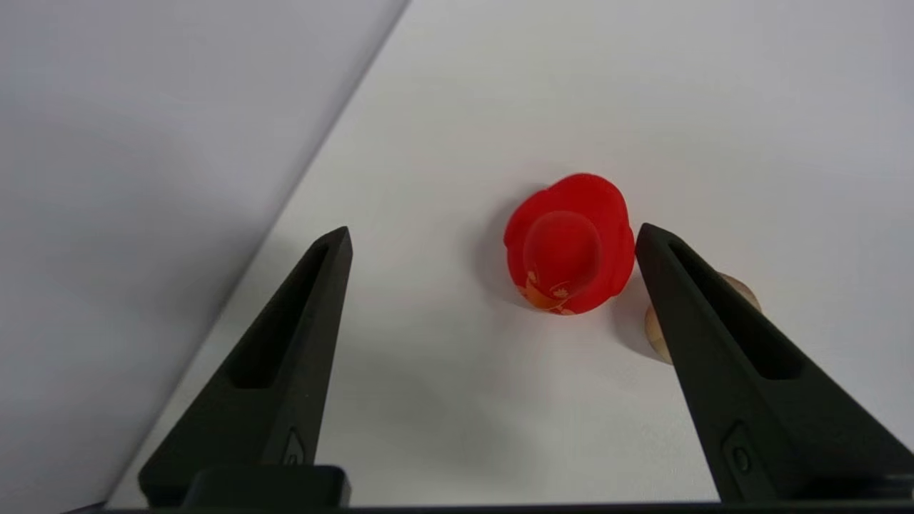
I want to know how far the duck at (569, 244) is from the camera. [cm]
Roughly 15.3 cm.

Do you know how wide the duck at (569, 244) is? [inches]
Roughly 1.9 in.

